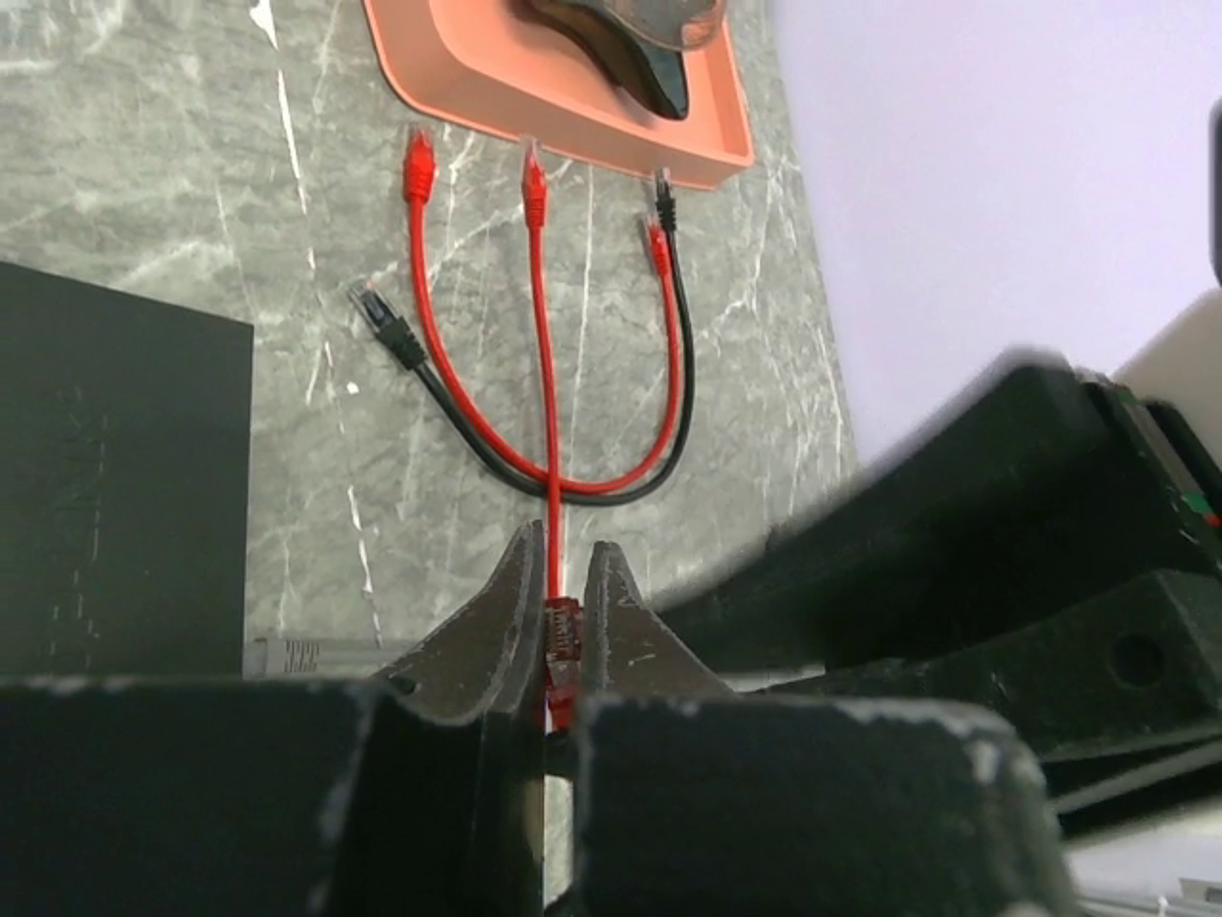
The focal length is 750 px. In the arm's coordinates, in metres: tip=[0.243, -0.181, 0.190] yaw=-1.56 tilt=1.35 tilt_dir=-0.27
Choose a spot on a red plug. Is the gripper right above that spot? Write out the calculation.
Red plug: pixel (417, 161)
Going straight down, the gripper lands at: (224, 612)
Offset right in the picture ≈ 0.056 m
Offset up in the picture ≈ 0.223 m
Picture right, in the arm's axes = (cos(yaw), sin(yaw)) = (cos(-1.56), sin(-1.56)) = (0.011, -1.000)
Picture up, in the arm's axes = (-sin(yaw), cos(yaw)) = (1.000, 0.011)
Move = offset right * picture right + offset up * picture up = 0.056 * (0.011, -1.000) + 0.223 * (1.000, 0.011) = (0.224, -0.054) m
New position = tip + move = (0.243, -0.181) + (0.224, -0.054) = (0.467, -0.235) m
Length of the move = sqrt(0.224^2 + (-0.054)^2) = 0.230 m
Lined up (within 0.02 m)? 0.230 >= 0.02, so no
